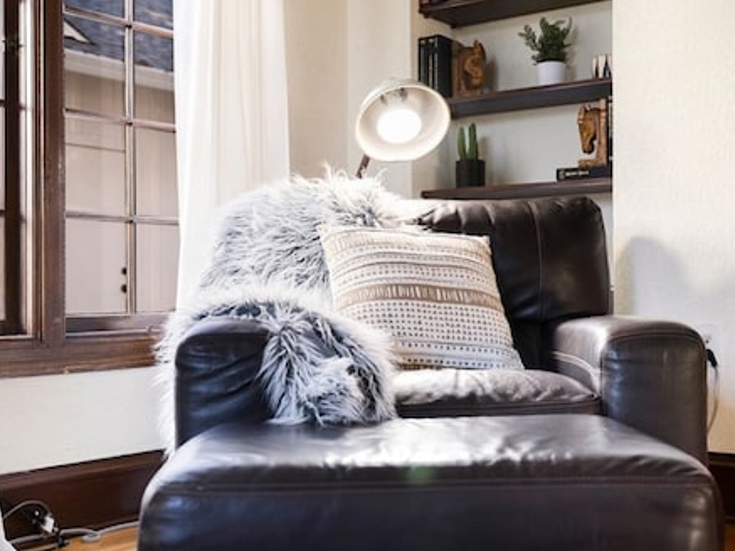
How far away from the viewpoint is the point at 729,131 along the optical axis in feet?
8.33

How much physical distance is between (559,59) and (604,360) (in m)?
1.70

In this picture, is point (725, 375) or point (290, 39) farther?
point (290, 39)

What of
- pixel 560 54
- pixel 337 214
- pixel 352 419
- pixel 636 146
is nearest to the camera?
pixel 352 419

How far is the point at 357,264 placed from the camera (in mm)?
2096

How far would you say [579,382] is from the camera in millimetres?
1899

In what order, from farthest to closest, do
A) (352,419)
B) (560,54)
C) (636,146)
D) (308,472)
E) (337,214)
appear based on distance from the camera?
1. (560,54)
2. (636,146)
3. (337,214)
4. (352,419)
5. (308,472)

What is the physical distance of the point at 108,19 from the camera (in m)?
2.79

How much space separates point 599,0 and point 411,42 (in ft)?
2.19

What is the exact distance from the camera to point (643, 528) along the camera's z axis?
118 centimetres

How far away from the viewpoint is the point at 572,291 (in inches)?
91.7

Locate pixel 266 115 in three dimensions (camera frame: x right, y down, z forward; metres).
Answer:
(-0.32, -0.51, 3.01)

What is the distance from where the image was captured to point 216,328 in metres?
1.63

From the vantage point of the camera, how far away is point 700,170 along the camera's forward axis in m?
2.59

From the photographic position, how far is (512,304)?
233cm

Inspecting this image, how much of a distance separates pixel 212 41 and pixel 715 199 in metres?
1.53

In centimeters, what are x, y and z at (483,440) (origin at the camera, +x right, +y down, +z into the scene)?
(17, 24, 133)

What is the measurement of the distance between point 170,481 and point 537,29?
2.58m

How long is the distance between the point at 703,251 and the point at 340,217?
1054 mm

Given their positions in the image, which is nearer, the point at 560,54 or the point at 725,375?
the point at 725,375

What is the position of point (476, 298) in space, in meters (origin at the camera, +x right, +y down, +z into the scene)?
(0.25, 0.05, 2.12)

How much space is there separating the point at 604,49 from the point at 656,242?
865 millimetres

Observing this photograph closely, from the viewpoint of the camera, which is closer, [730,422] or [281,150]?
[730,422]
